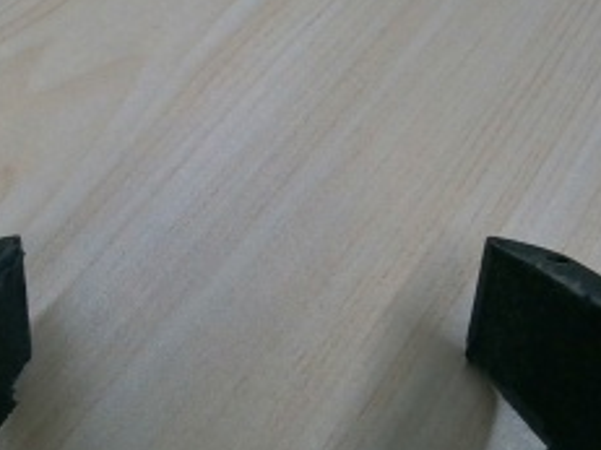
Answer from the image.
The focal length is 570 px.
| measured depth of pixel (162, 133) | 12.3 cm |
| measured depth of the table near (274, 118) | 12.9 cm |
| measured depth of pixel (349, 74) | 13.9 cm |
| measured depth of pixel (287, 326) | 10.7 cm |
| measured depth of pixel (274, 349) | 10.4 cm |
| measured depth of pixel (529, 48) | 15.1 cm |
